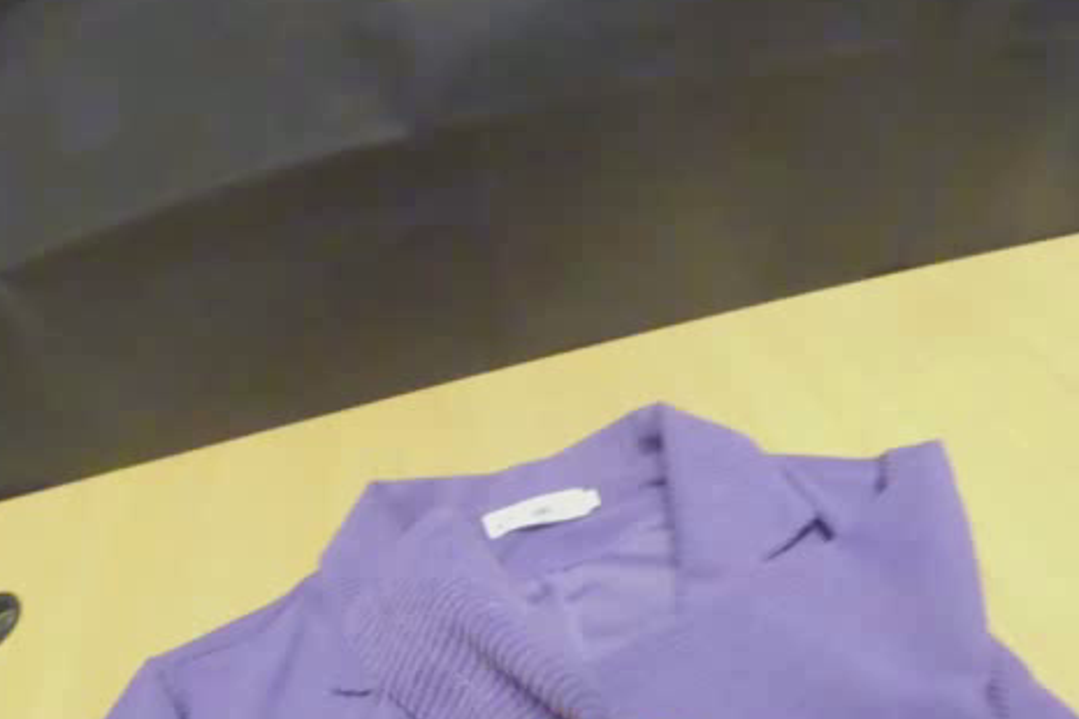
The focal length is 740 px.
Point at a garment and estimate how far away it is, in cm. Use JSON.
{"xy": [787, 648], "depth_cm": 25.2}
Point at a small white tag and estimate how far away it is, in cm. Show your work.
Location: (539, 509)
Edges: (481, 526), (598, 496)
Apparent size = √((598 - 481)² + (526 - 496)²) = 121 px
True size ≈ 5.9 cm
Distance = focal length · true size / apparent size = 740 · 5.9 / 121 = 36.1 cm
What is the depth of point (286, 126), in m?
0.391
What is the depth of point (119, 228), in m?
0.404
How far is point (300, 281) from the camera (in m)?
0.452
